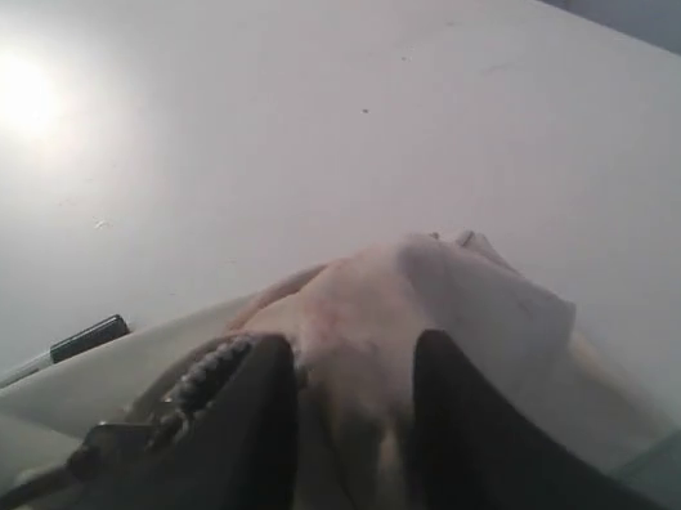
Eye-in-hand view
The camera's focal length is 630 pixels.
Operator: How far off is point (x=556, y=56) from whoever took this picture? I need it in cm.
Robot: About 40 centimeters
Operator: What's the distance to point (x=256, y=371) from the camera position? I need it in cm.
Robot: About 10 centimeters
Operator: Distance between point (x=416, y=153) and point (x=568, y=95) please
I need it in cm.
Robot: About 10 centimeters
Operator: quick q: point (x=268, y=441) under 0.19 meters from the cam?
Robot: Yep
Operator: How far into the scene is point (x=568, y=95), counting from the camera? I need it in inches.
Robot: About 15 inches
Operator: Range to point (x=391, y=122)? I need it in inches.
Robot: About 15 inches
